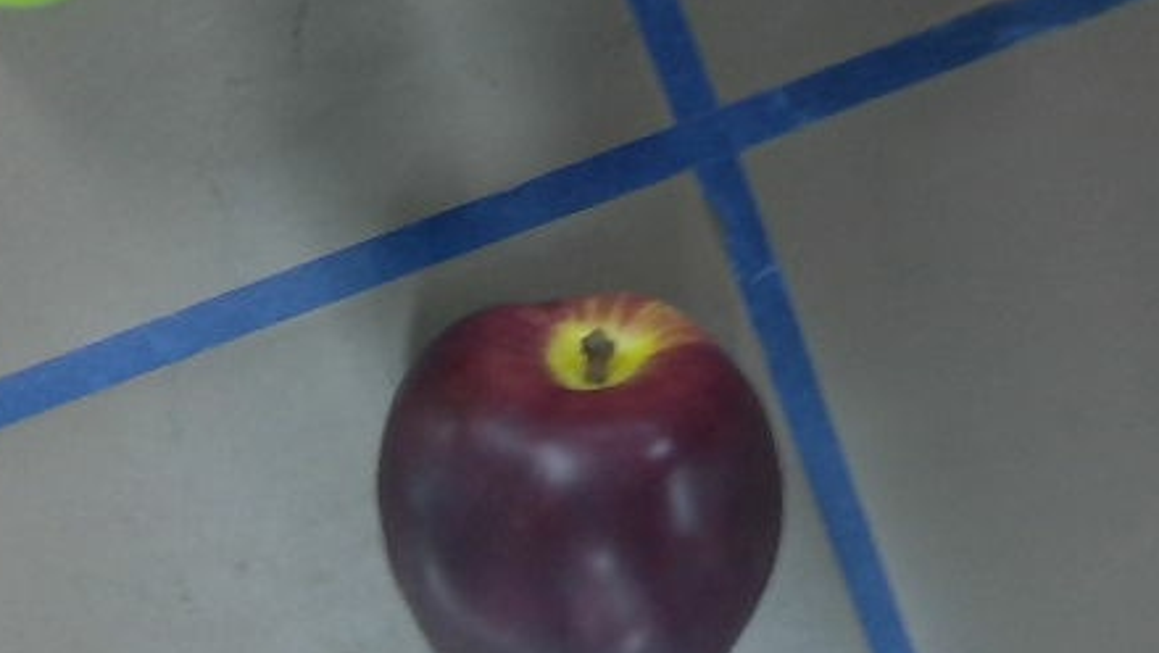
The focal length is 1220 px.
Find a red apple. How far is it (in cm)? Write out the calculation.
Position in the image: (578, 472)
Edge pixels: (388, 543), (781, 502)
Size in pixels = sqrt((781 - 388)^2 + (543 - 502)^2) = 395 px
True size: about 7.4 cm
Depth = focal length * true size / size in pixels = 1220 * 7.4 / 395 = 22.9 cm
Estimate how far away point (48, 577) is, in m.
0.272
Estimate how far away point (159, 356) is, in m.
0.262
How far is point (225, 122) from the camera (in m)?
0.251
